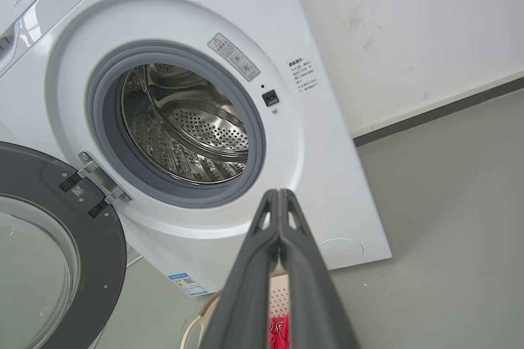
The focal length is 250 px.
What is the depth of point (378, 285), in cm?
60.3
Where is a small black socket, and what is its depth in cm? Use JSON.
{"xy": [269, 97], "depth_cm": 42.1}
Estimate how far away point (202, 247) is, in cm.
64.3
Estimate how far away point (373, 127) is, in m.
1.018
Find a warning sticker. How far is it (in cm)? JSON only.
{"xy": [232, 50], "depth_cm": 38.3}
